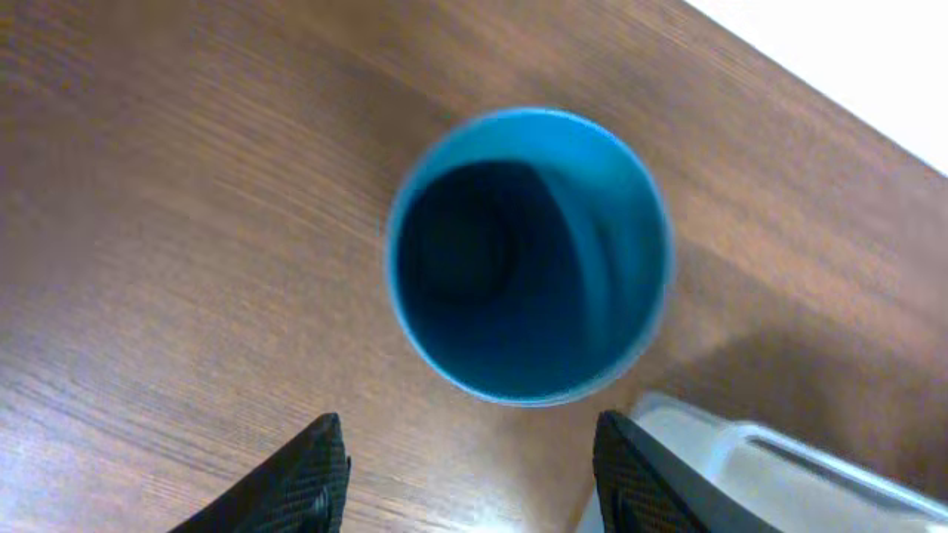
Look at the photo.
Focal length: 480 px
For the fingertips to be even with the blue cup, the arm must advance 0.186 m.
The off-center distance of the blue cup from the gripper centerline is 0.033 m to the right.
